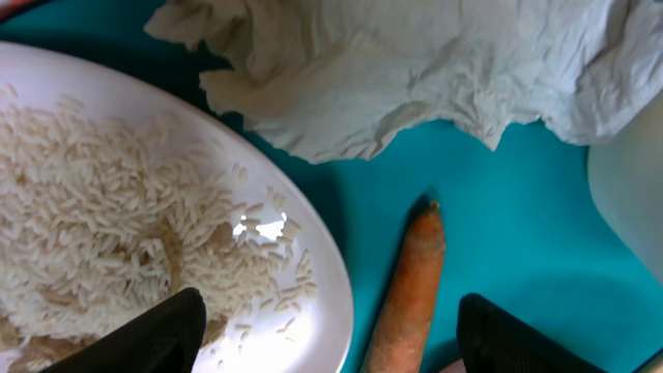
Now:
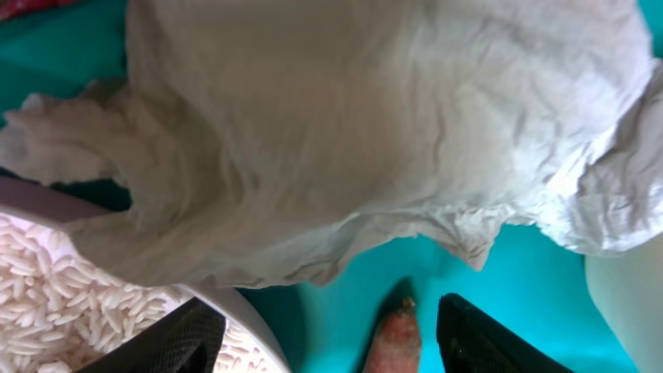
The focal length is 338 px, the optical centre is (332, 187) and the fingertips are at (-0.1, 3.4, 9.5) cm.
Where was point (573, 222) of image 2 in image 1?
[573, 119]
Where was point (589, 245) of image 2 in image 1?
[587, 136]
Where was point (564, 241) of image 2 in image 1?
[566, 137]
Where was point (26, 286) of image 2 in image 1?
[131, 177]
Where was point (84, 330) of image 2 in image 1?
[172, 218]
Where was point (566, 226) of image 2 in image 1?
[567, 124]
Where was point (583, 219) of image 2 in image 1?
[581, 113]
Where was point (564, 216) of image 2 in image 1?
[565, 114]
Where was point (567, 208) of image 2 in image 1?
[567, 107]
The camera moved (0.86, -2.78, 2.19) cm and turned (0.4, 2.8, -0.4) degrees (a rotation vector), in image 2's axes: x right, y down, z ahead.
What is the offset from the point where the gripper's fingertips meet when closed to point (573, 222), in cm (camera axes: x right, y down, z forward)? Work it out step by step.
Same point in image 1: (573, 119)
Lens distortion: small
Corrected for the turn = (573, 119) rotated by (-0.4, -2.8, 0.4) degrees = (549, 125)
Disparity in y = 125 − 222 = -97 px
Pixels from centre = 125 − 187 = -62 px
Depth = (focal length × move down − pixels from centre × move ahead) / disparity = (338 × (-2.78) − (-62) × 2.19) / (-97) = (-939.64 − (-135.78)) / (-97) = -803.86 / (-97) = 8.3 cm
Right of the camera = (x − centre x) × depth / focal length = (573 − 332) × 8.3 / 338 = 5.9 cm
Down from the camera = (y − centre y) × depth / focal length = (222 − 187) × 8.3 / 338 = 0.9 cm
From the fingertips = (right, down, depth) − fingertips = (5.9, 0.9, 8.3) − (-0.1, 3.4, 9.5) = (6.0, -2.5, -1.2) cm
Would the fingertips close on that exact spot? no
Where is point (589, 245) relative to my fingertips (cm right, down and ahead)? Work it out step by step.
Same point in image 1: (587, 136)
Lens distortion: small
Corrected for the turn = (587, 136) rotated by (-0.4, -2.8, 0.4) degrees = (562, 142)
Disparity in y = 142 − 245 = -103 px
Pixels from centre = 142 − 187 = -45 px
Depth = (focal length × move down − pixels from centre × move ahead) / disparity = (338 × (-2.78) − (-45) × 2.19) / (-103) = (-939.64 − (-98.55)) / (-103) = -841.09 / (-103) = 8.2 cm
Right of the camera = (x − centre x) × depth / focal length = (589 − 332) × 8.2 / 338 = 6.2 cm
Down from the camera = (y − centre y) × depth / focal length = (245 − 187) × 8.2 / 338 = 1.4 cm
From the fingertips = (right, down, depth) − fingertips = (6.2, 1.4, 8.2) − (-0.1, 3.4, 9.5) = (6.3, -2.0, -1.3) cm
Would the fingertips close on that exact spot? no
